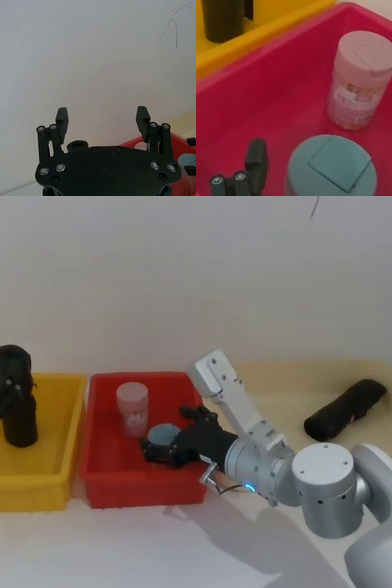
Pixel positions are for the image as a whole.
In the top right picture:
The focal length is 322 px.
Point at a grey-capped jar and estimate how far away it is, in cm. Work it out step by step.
Pixel: (328, 176)
Edge pixels: (287, 176), (376, 170)
Span in the image = √((376 − 287)² + (176 − 170)²) = 89 px
Real span ≈ 4.9 cm
Distance = focal length × real span / span in the image = 322 × 4.9 / 89 = 17.7 cm
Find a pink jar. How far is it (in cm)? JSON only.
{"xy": [360, 80], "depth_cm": 24.9}
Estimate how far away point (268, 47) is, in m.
0.26
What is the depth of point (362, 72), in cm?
24.4
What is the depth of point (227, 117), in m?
0.26
